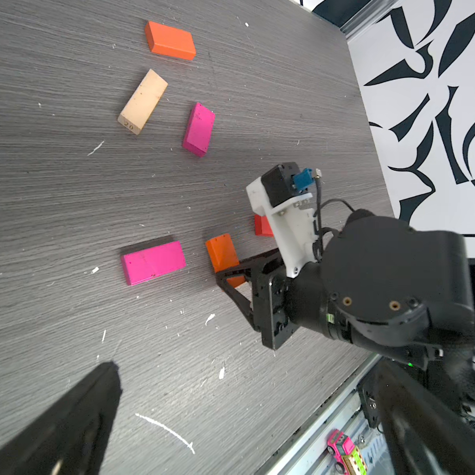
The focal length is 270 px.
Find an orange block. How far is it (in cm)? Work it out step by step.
Location: (171, 42)
Opposite edges: (146, 35), (195, 49)
Size in the image = √((195 − 146)² + (49 − 35)²) = 51 px
Actual size ≈ 6.3 cm
Depth = focal length × actual size / size in the image = 270 × 6.3 / 51 = 33.4 cm
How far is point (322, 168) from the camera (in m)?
0.526
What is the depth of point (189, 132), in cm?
32.8
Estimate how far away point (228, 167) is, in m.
0.378
